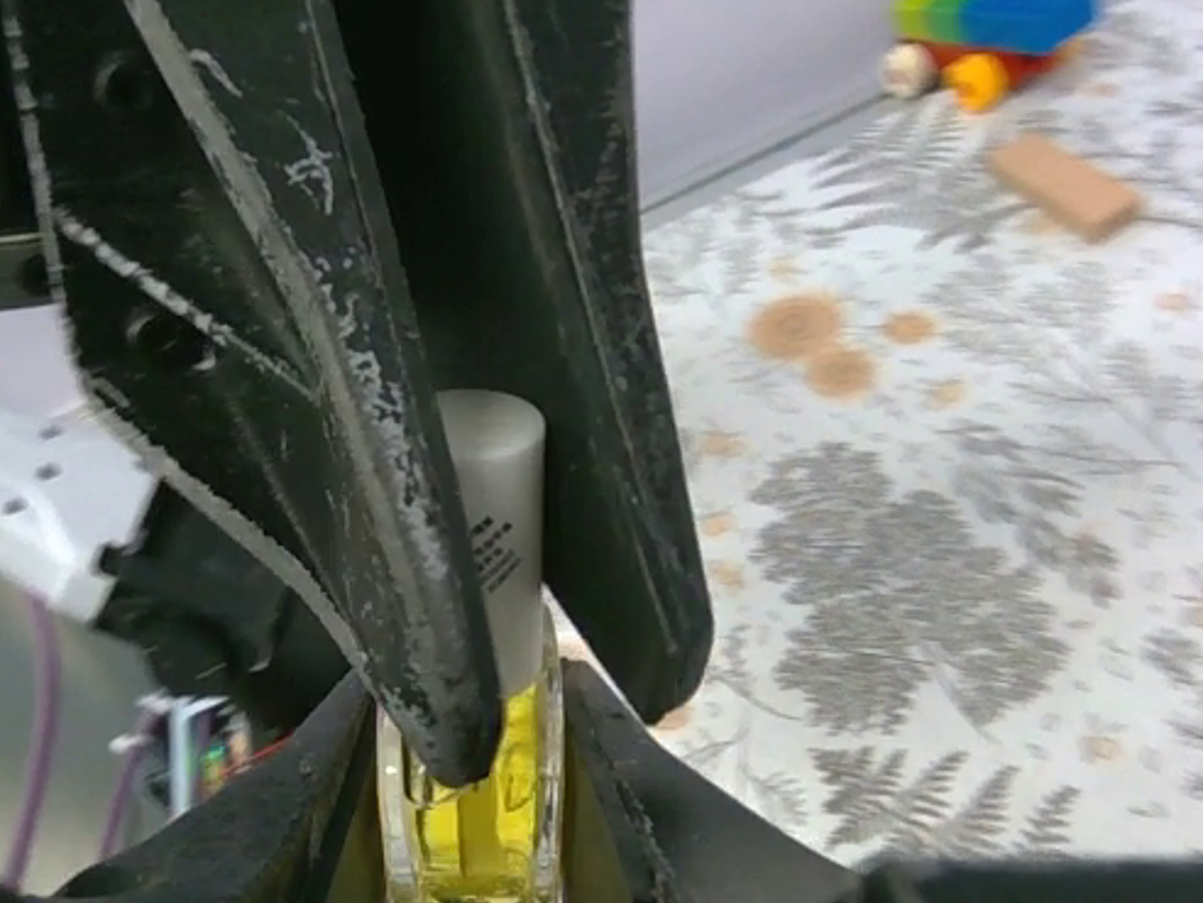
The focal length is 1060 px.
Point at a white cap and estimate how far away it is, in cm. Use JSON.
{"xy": [495, 424], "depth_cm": 10.2}
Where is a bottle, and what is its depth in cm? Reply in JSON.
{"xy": [465, 835], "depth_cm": 11.6}
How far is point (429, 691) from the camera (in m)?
0.094
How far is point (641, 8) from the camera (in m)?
0.610
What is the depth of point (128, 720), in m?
0.572
